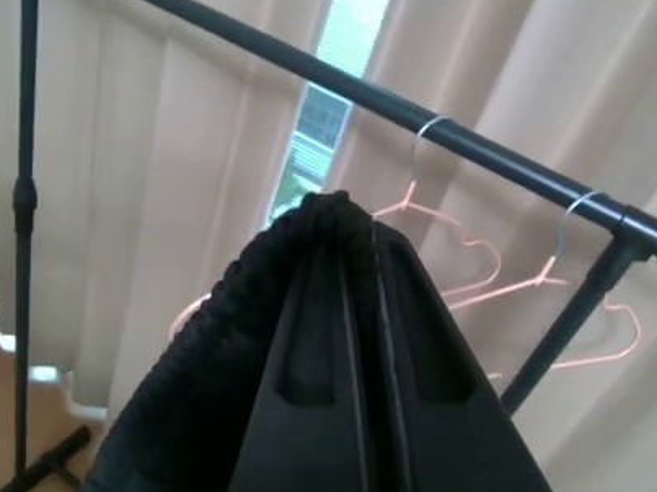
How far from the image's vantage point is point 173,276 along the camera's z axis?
1.023 meters

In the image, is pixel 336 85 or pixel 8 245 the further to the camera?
pixel 8 245

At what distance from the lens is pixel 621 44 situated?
572 millimetres

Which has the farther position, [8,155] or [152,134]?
[8,155]

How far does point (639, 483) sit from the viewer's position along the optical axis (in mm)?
687

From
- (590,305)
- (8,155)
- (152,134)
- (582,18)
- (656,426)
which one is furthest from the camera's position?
(8,155)

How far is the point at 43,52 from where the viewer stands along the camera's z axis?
981 millimetres

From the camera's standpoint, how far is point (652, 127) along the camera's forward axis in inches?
21.80

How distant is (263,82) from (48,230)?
735mm

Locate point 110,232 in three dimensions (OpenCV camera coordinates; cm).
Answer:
(-44.9, -2.8, 107.3)

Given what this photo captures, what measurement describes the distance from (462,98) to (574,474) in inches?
22.18

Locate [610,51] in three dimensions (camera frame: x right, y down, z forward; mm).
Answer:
(303, -209, 577)

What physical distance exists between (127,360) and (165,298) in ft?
0.702

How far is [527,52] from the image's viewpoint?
1.897ft

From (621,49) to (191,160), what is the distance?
2.076ft

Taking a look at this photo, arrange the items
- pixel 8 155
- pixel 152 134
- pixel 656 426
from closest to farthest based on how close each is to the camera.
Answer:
pixel 656 426, pixel 152 134, pixel 8 155

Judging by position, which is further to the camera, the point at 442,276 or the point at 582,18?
the point at 442,276

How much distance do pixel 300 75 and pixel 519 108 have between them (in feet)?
0.900

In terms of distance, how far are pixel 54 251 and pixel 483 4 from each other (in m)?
1.083

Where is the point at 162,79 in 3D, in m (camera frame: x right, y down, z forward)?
(-0.259, -0.260, 0.822)

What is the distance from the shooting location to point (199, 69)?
0.805 m

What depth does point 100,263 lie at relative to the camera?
112.1 cm

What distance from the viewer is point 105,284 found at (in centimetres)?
114.7
